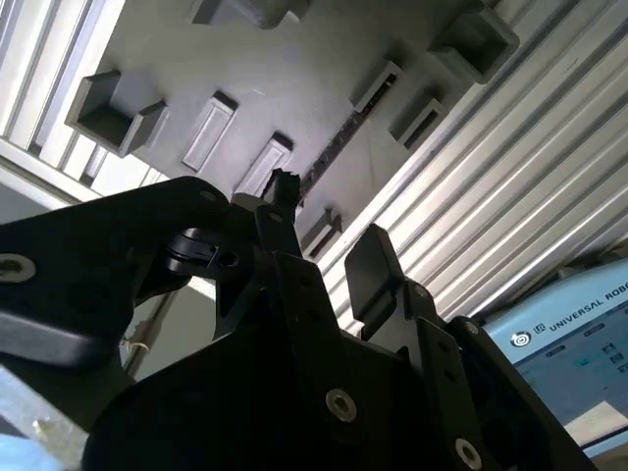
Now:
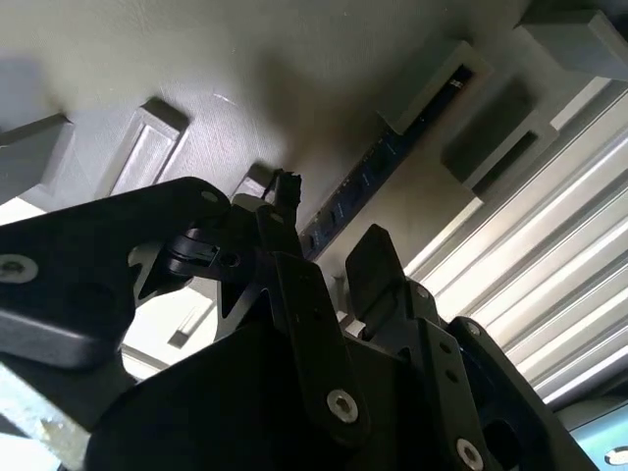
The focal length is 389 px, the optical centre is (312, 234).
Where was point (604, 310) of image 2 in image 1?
[507, 237]
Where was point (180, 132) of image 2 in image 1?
[233, 111]
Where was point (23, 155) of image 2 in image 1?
[147, 122]
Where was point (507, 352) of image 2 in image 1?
[445, 269]
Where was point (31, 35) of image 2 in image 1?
[154, 56]
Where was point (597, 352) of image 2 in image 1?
[507, 270]
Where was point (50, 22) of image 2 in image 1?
[165, 48]
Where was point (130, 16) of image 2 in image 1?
[209, 45]
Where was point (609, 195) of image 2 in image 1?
[498, 155]
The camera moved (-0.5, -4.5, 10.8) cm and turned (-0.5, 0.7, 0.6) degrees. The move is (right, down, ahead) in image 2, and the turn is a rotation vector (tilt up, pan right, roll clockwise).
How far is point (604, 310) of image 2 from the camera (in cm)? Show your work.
In image 1: (507, 237)
Lens distortion: small
With the camera's turn undone = (507, 237) rotated by (0.5, -0.7, -0.6) degrees = (501, 232)
Disparity in x = 501 - 604 = -103 px
Pixels from centre = 501 - 312 = 189 px
Depth = (focal length * move right - pixels from centre * move ahead) / disparity = (389 * (-0.5) - 189 * 10.8) / (-103) = (-194.5 - 2041.2) / (-103) = -2235.7 / (-103) = 21.7 cm
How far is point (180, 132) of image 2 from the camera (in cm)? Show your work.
In image 1: (233, 111)
Lens distortion: small
With the camera's turn undone = (233, 111) rotated by (0.5, -0.7, -0.6) degrees = (227, 108)
Disparity in x = 227 - 180 = 47 px
Pixels from centre = 227 - 312 = -85 px
Depth = (focal length * move right - pixels from centre * move ahead) / disparity = (389 * (-0.5) - (-85) * 10.8) / 47 = (-194.5 - (-918)) / 47 = 723.5 / 47 = 15.4 cm
